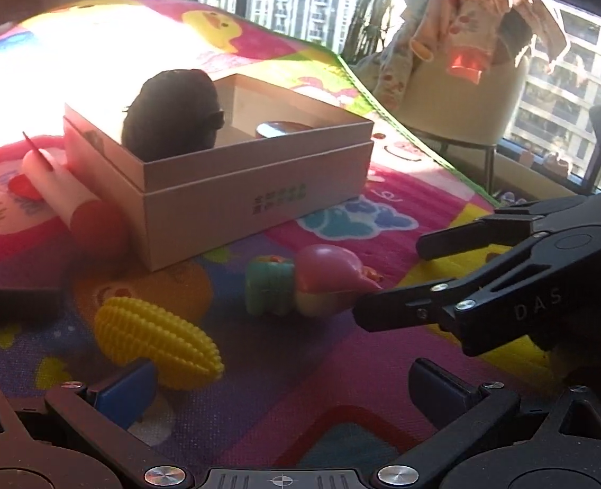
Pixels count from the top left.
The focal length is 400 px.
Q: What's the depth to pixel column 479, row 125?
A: 43.8 in
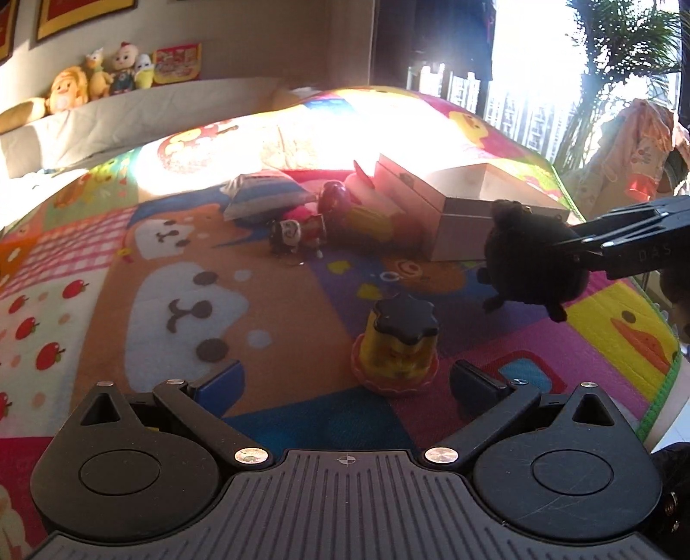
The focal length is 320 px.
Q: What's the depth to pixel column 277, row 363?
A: 7.6 in
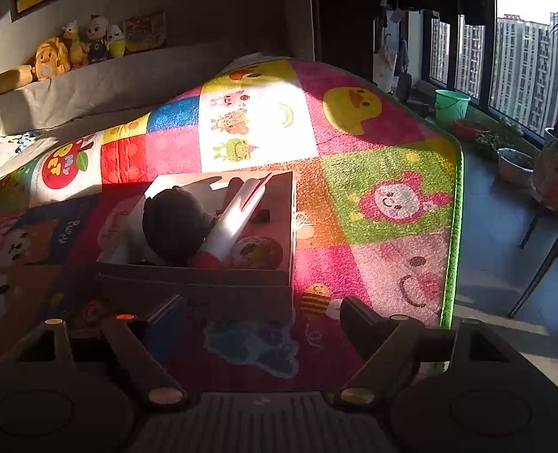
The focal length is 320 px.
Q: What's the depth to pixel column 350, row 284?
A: 13.9 in
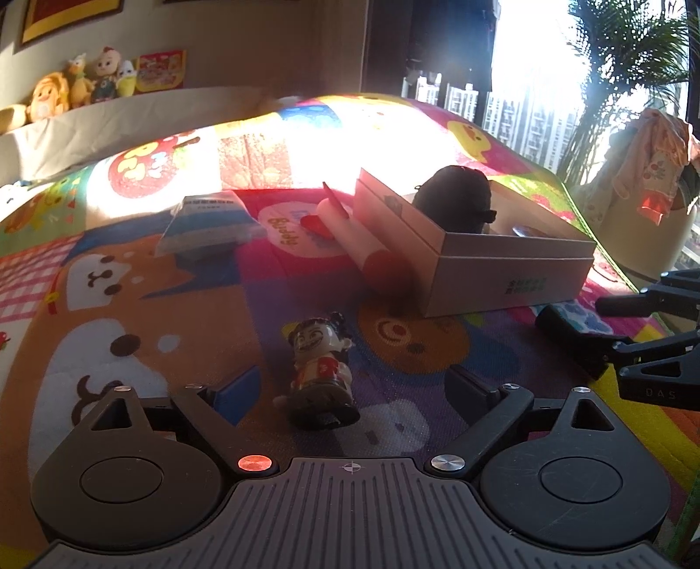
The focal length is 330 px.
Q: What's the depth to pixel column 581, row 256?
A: 10.1 in
